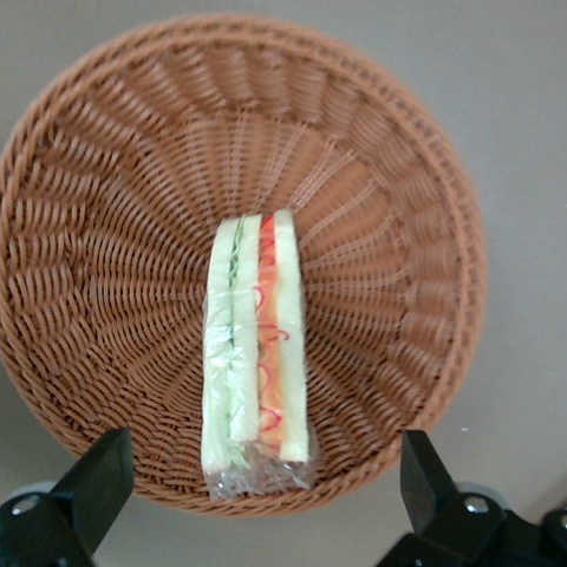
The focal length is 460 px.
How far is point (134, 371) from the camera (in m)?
0.316
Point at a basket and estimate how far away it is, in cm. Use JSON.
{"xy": [53, 212], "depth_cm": 27.9}
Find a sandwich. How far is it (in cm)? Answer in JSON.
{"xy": [254, 362], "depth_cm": 22.7}
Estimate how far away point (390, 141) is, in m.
0.264
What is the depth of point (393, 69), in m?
0.285
